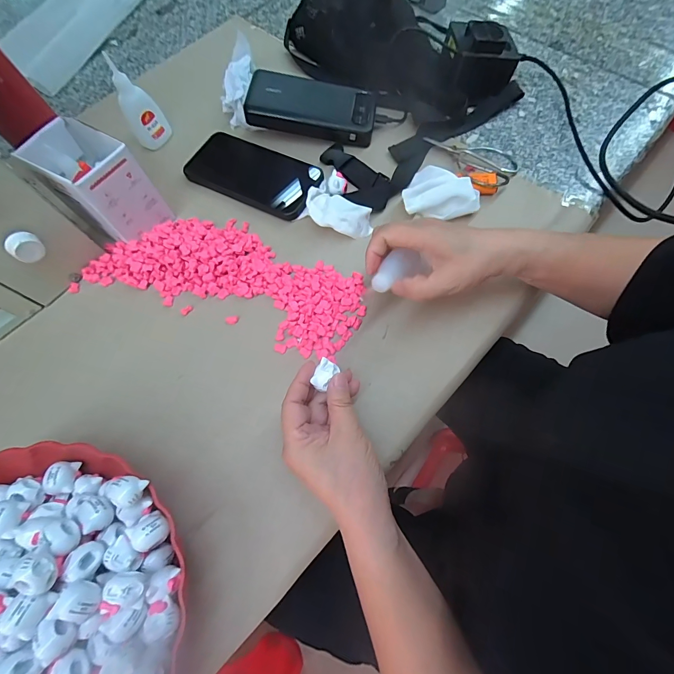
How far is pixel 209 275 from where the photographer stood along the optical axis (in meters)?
0.385

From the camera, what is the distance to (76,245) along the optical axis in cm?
38.6

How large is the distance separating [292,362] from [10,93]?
0.437 meters

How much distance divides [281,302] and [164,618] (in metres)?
0.268

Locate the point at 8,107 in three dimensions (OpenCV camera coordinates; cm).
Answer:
(-36.7, -25.6, 41.9)

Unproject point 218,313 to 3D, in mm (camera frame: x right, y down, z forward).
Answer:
(-124, -24, 380)

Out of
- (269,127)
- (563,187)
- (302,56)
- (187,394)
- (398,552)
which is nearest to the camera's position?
(398,552)

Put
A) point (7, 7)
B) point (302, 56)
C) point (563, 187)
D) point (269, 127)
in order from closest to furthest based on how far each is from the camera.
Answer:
1. point (563, 187)
2. point (269, 127)
3. point (302, 56)
4. point (7, 7)

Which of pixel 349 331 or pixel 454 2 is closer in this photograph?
pixel 349 331

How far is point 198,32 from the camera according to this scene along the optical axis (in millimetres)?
579

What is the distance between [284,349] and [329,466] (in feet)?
0.445

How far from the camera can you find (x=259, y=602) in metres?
0.270

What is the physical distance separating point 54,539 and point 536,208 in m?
0.532

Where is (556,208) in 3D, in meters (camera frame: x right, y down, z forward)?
(0.251, -0.146, 0.399)

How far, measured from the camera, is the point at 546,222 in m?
0.401

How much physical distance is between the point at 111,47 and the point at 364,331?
624 millimetres

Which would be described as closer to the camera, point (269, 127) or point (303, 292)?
point (303, 292)

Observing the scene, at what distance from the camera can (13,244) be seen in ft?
1.083

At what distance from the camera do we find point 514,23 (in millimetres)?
542

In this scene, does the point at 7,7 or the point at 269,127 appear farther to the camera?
the point at 7,7

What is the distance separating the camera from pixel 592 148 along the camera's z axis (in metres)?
0.428

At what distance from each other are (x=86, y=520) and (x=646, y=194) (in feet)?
5.327

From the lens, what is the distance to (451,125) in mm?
443
